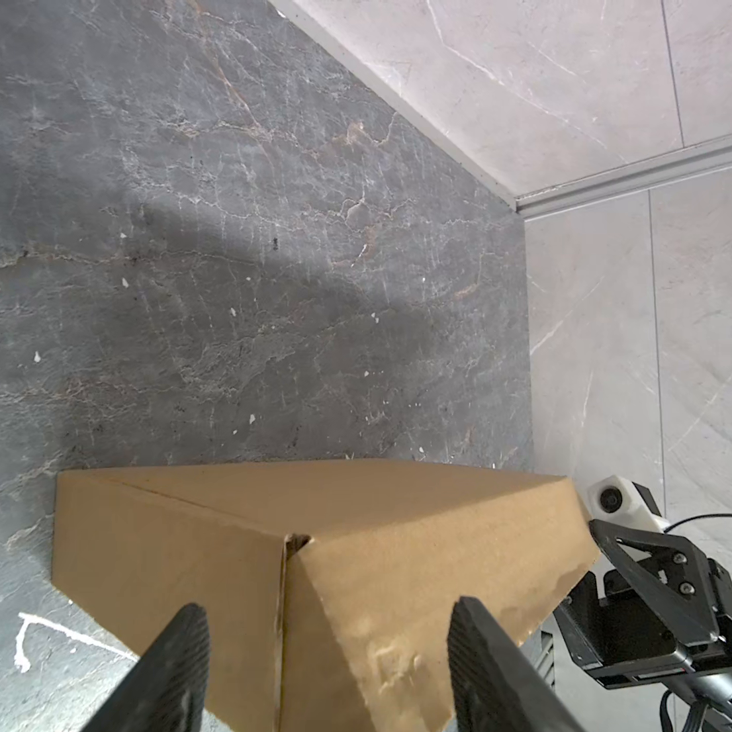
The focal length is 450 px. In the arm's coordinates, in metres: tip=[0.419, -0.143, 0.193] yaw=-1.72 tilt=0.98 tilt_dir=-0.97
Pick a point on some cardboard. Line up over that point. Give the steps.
Cardboard: at (329, 558)
Where the gripper would land: (326, 634)
Error right in the image ≈ 0.017 m
Error up in the image ≈ 0.010 m
Image right, in the arm's axes = (cos(yaw), sin(yaw)) = (cos(-1.72), sin(-1.72)) = (-0.149, -0.989)
Image up, in the arm's axes = (-sin(yaw), cos(yaw)) = (0.989, -0.149)
Move = error right · image right + error up · image up = 0.017 · (-0.149, -0.989) + 0.010 · (0.989, -0.149) = (0.007, -0.018) m
New position = tip + move = (0.419, -0.143) + (0.007, -0.018) = (0.426, -0.161) m
Length of the move = √(0.007² + (-0.018)²) = 0.019 m
Already lined up (within 0.02 m)? 0.019 < 0.02, so yes
